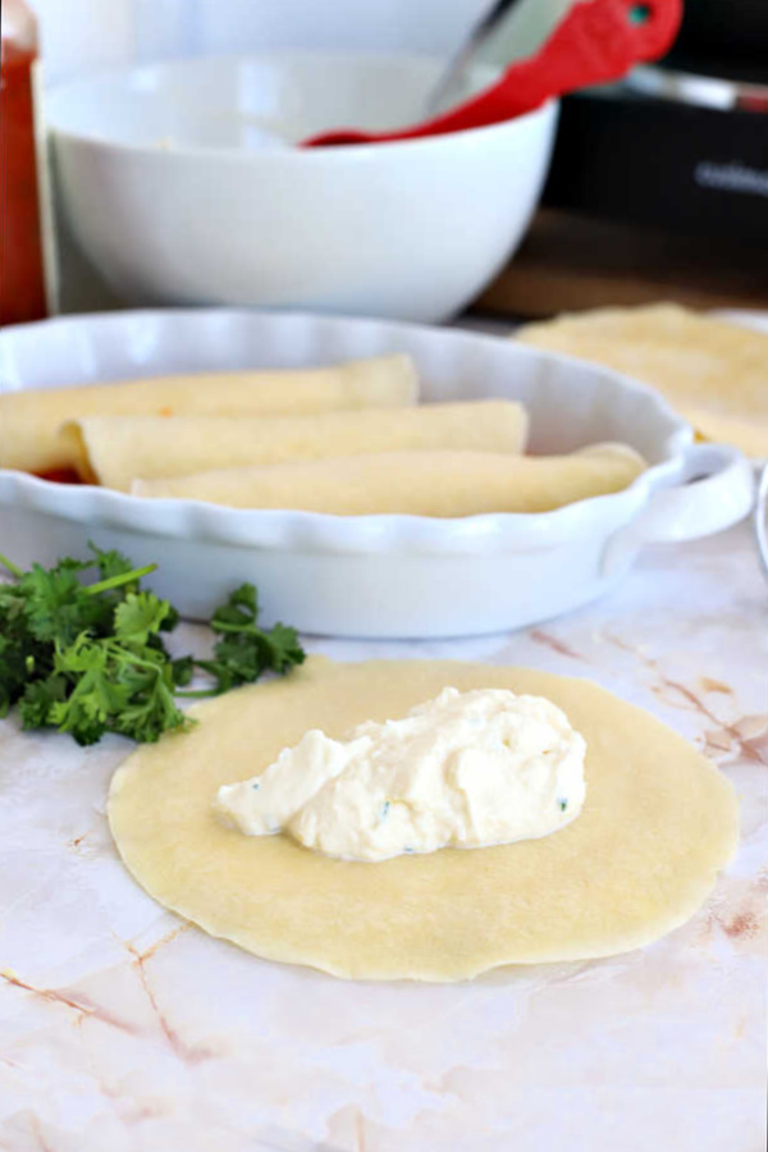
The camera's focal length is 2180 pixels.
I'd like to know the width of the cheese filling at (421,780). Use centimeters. About 4.1 centimeters.
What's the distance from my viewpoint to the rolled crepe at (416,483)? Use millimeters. The depth is 747 millimeters.
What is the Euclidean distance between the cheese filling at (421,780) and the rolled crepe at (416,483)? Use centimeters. Looks like 15.4 centimeters.
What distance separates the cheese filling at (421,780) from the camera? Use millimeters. I'd estimate 622 millimeters.
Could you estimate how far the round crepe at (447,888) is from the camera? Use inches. 24.1 inches, roughly.
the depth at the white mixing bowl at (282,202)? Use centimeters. Maybe 86.1 centimeters.
